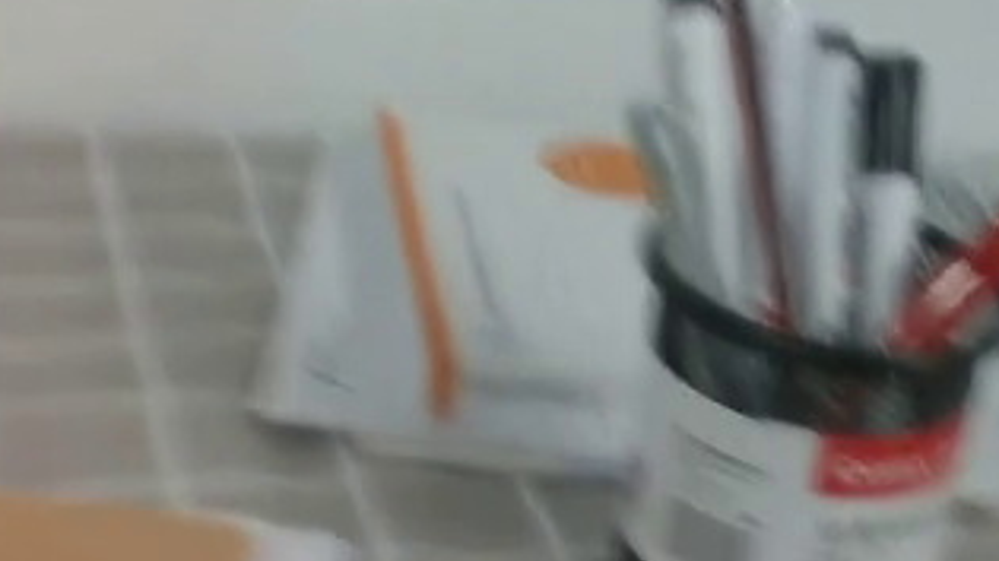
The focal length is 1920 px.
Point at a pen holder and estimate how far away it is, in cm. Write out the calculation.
Position in the image: (781, 553)
Edge pixels: (641, 464), (949, 520)
Apparent span = sqrt((949 - 641)^2 + (520 - 464)^2) = 313 px
Physical span: about 7.3 cm
Depth = focal length * physical span / apparent span = 1920 * 7.3 / 313 = 44.8 cm
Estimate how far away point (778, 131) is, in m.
0.453
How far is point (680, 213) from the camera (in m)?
0.450
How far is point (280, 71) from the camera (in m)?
0.722
